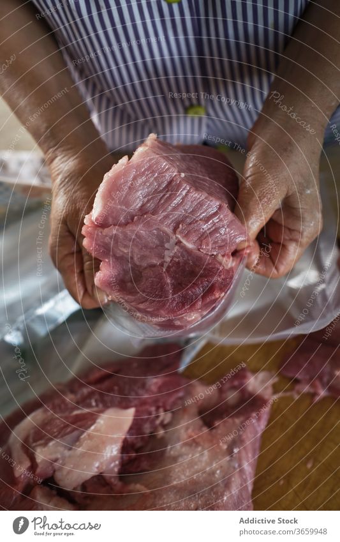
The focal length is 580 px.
[INFO] breadth of the pink raw pork at (166,232): 0.13 m
[INFO] the pink raw pork at (166,232) depth (from camera): 0.47 m
